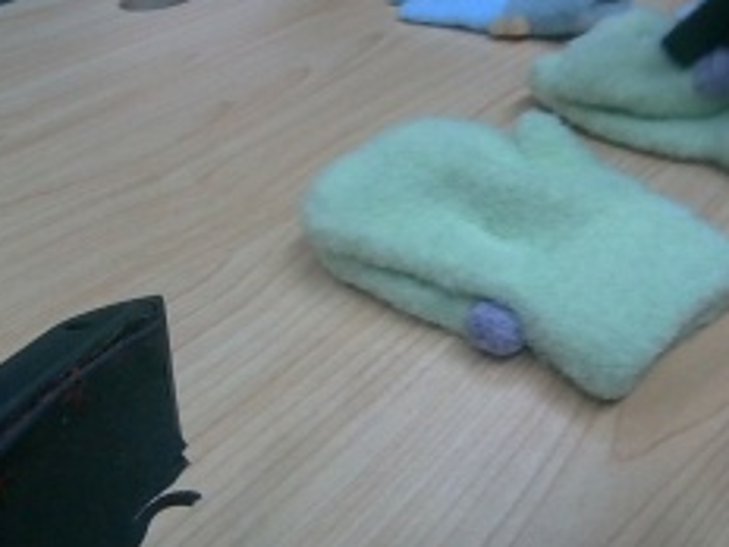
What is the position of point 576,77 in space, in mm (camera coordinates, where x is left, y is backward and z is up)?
(-78, -245, 72)

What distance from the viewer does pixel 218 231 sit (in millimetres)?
230

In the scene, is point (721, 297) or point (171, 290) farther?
point (171, 290)

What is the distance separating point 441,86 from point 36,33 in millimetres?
256

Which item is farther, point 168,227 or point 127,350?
point 168,227

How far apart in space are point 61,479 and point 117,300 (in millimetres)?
146

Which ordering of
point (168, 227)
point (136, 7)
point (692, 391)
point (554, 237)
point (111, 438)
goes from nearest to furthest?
point (111, 438) < point (692, 391) < point (554, 237) < point (168, 227) < point (136, 7)

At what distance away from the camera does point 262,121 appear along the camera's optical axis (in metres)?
0.291

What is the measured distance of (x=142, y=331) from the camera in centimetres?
8.5

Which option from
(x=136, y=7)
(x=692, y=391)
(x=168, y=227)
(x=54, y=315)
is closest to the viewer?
(x=692, y=391)

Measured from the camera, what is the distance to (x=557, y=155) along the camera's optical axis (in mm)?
200

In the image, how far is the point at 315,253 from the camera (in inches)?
8.39

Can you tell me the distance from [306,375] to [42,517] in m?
0.108

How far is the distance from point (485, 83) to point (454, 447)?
7.43 inches

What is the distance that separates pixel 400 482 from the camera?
0.144 m

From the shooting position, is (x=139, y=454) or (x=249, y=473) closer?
(x=139, y=454)

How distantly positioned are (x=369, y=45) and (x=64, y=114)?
0.142 meters

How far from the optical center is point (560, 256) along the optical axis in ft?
0.551

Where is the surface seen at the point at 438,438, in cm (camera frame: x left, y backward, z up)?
(-1.7, -15.2, -3.7)

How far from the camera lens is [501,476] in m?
0.142

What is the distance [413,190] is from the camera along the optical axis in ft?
0.622

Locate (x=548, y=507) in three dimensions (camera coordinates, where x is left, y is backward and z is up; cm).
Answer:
(-3.8, -13.4, -4.8)

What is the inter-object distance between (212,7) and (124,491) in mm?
384
